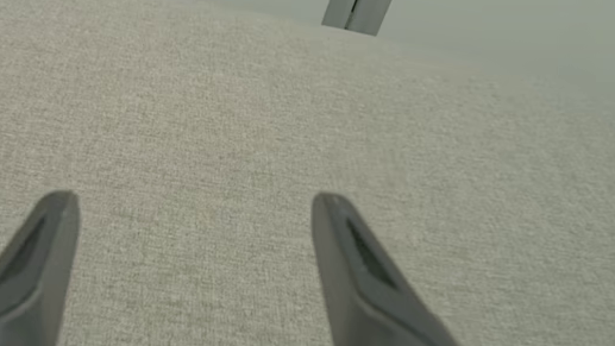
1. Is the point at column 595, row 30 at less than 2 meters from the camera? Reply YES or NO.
YES
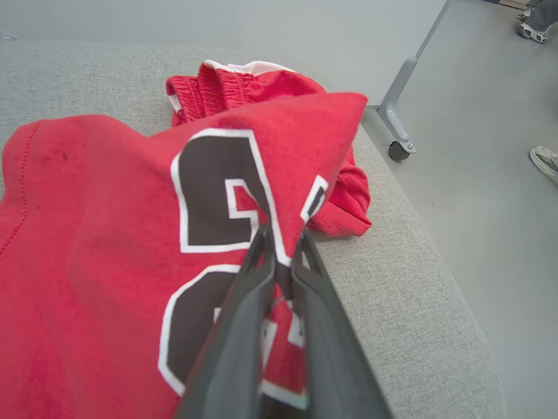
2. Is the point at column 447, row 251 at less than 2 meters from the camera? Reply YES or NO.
YES
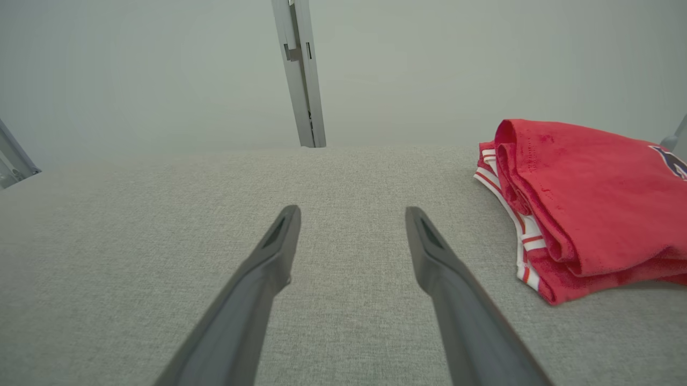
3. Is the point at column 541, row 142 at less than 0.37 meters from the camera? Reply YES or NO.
YES
